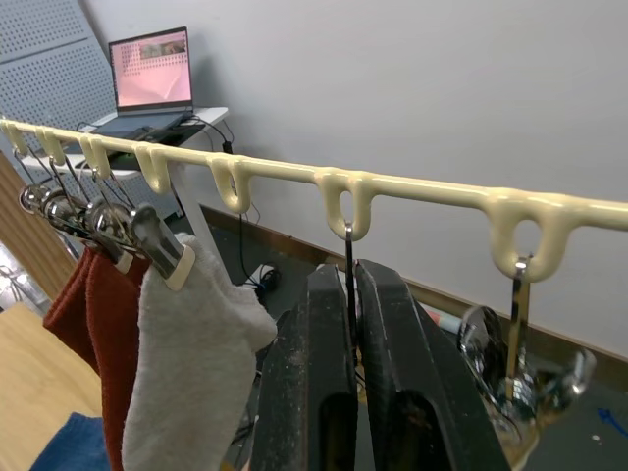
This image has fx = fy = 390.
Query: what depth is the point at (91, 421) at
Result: About 0.343 m.
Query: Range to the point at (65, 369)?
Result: About 0.440 m.
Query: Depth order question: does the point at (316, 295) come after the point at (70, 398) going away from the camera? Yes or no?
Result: No.
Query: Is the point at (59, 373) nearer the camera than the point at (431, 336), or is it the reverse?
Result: The point at (431, 336).
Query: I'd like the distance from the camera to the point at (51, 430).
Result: About 0.382 m.
